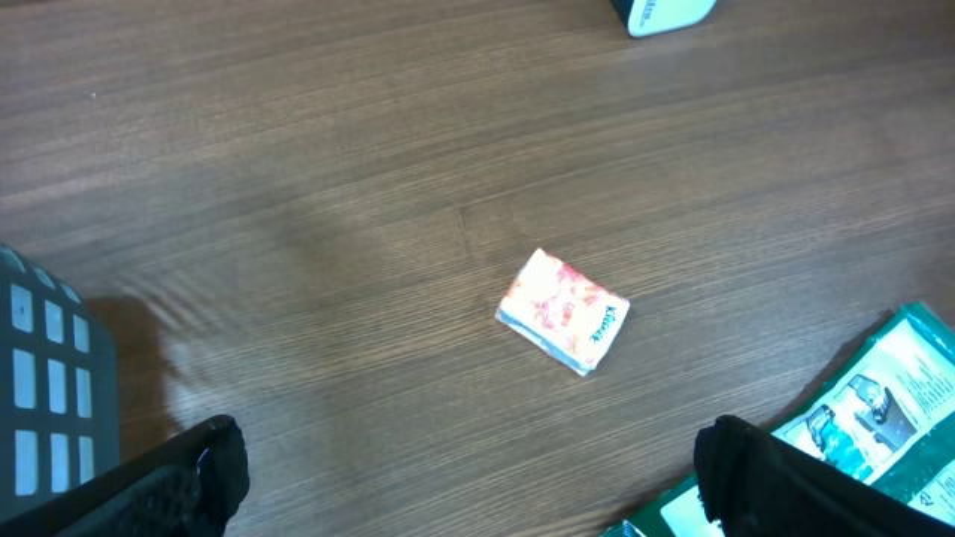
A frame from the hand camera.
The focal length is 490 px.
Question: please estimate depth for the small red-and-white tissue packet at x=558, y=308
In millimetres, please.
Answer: around 316 millimetres

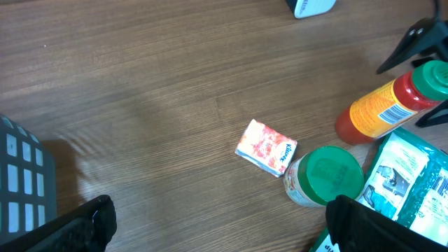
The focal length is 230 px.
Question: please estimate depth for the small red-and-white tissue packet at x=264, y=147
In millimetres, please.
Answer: around 316 millimetres

